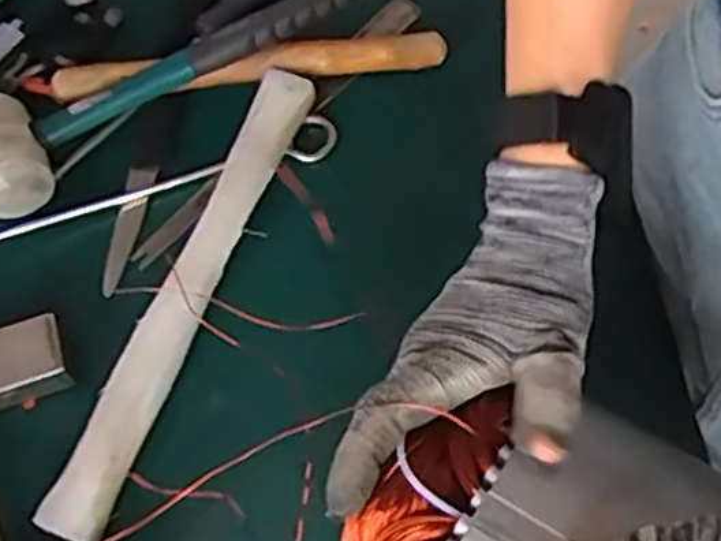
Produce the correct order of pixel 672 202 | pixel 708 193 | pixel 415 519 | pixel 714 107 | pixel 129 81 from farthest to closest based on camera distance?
pixel 129 81, pixel 672 202, pixel 708 193, pixel 714 107, pixel 415 519

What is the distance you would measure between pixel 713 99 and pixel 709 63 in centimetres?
2.0

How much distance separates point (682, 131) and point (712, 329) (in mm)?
106

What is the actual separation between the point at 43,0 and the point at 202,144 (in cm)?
16.2

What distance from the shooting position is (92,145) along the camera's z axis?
22.29 inches

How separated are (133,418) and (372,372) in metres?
0.141

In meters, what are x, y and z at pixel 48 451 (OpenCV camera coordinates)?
(-0.173, 0.101, 0.507)

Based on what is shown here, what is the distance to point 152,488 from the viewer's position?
0.477m

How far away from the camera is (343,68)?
1.894 ft

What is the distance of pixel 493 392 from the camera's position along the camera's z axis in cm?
35.9

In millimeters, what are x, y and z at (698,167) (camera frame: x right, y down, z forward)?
(168, -51, 432)

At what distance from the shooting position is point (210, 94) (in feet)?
1.877

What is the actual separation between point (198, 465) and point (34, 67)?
0.935 feet

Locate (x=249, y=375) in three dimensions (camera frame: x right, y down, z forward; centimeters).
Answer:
(-6.5, 6.1, 52.4)

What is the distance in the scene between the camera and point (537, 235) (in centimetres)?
37.8

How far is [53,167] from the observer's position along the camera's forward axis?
0.561 m

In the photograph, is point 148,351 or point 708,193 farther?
point 148,351

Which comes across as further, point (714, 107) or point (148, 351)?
point (148, 351)

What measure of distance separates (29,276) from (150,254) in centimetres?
7.0

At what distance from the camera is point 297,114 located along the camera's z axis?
560mm

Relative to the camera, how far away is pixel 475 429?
35.3cm

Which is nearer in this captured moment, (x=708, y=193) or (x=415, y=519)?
(x=415, y=519)

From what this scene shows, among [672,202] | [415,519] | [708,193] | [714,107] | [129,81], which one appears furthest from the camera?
[129,81]
